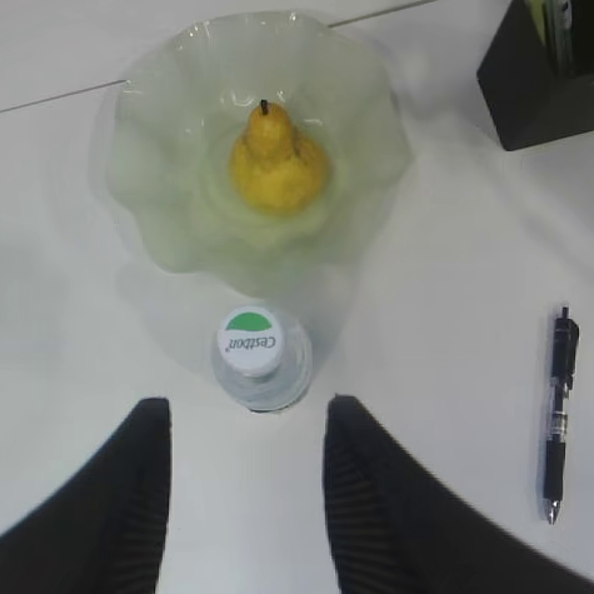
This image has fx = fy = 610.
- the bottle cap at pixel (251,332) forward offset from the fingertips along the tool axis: 15.8 cm
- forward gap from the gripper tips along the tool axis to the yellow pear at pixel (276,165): 32.5 cm
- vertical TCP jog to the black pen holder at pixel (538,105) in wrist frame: up by 3.3 cm
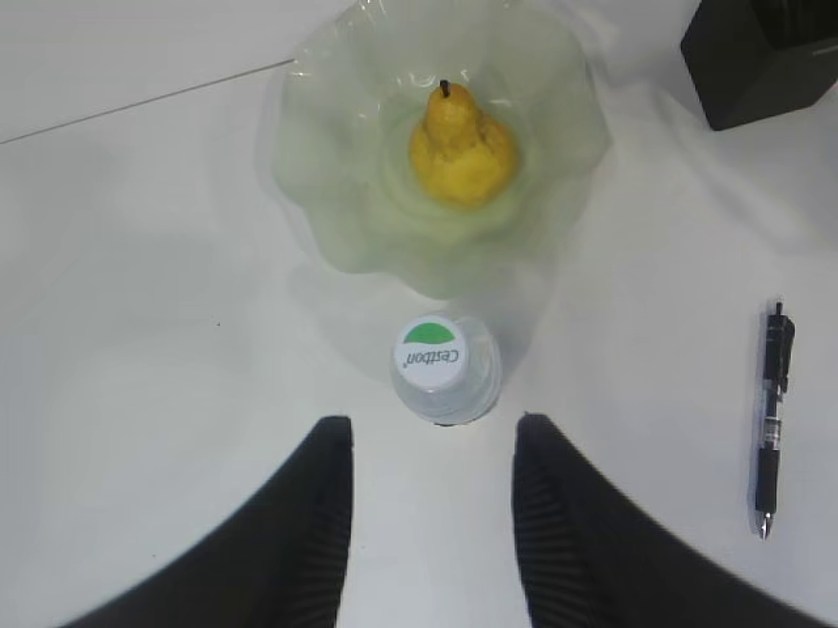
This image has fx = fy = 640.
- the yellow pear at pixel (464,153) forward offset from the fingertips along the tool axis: 30.7 cm
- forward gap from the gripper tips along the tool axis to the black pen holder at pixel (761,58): 29.3 cm
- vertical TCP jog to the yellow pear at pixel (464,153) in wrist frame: up by 0.9 cm
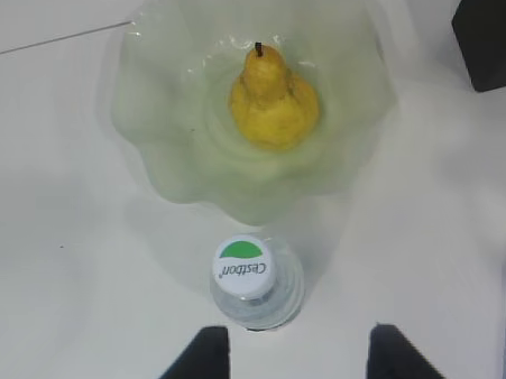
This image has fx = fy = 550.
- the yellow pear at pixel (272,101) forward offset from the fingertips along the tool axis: 31.6 cm
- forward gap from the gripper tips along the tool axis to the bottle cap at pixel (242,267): 14.9 cm
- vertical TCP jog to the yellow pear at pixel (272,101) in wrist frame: up by 0.8 cm
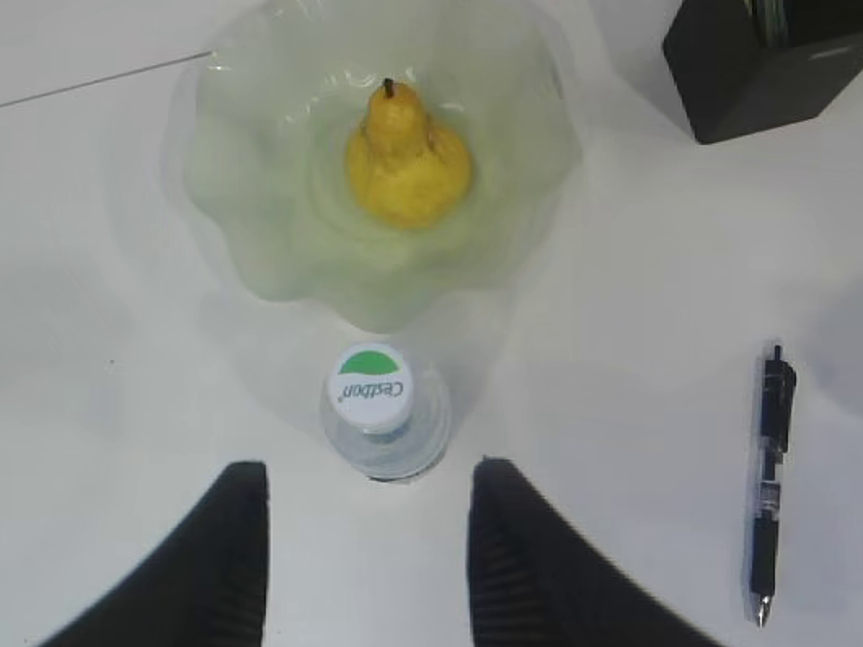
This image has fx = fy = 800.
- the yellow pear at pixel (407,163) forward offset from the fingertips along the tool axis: 32.8 cm
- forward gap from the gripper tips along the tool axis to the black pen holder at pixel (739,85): 33.4 cm
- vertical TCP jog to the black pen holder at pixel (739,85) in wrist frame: up by 3.0 cm
